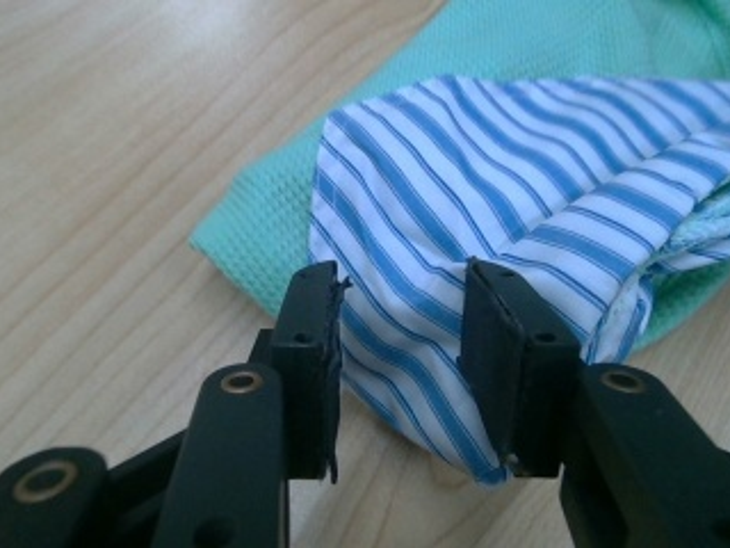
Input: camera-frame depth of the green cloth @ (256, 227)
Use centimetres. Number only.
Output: 12.3
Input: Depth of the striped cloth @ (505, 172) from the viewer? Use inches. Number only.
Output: 4.9
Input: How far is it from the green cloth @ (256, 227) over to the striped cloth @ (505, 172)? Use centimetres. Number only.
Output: 6.3
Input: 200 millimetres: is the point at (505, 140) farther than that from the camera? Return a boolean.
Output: false
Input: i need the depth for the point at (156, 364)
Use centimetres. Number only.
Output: 13.6
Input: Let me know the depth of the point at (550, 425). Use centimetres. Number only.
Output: 7.7
